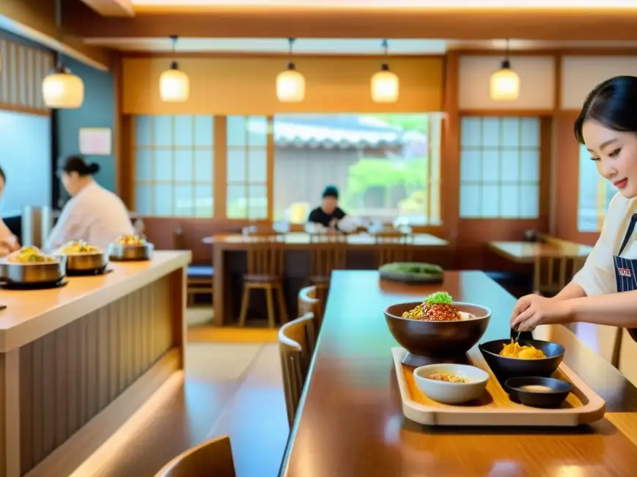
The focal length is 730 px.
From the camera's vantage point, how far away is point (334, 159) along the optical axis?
9672 mm

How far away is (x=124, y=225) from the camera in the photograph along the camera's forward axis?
4735 millimetres

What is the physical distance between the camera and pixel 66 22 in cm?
621

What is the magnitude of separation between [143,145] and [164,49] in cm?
111

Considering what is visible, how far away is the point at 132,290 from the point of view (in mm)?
3648

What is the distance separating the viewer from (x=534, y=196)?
772 cm

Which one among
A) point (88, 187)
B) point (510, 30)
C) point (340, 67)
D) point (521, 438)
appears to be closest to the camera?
point (521, 438)

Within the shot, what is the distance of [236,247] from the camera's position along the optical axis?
21.3ft

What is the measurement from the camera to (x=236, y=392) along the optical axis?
4.35 m

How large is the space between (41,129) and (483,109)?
4.52 metres

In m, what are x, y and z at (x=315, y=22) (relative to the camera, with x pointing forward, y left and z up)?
(6.22, 0.02, 1.85)

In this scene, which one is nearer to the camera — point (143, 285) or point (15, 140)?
point (143, 285)

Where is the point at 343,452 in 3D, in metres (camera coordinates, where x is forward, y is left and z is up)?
(1.24, -0.04, -0.36)

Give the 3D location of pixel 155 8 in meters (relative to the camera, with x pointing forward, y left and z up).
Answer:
(6.30, 1.41, 1.99)

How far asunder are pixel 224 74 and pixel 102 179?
171 cm

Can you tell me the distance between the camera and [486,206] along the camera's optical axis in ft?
25.3

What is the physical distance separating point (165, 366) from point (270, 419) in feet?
4.00

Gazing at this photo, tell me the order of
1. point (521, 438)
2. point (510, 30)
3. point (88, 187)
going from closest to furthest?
point (521, 438)
point (88, 187)
point (510, 30)

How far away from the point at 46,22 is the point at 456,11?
342cm

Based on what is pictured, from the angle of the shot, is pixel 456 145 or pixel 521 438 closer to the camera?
pixel 521 438

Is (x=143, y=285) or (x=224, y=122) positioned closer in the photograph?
(x=143, y=285)

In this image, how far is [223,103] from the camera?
7653mm

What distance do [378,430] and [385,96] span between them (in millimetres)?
5011
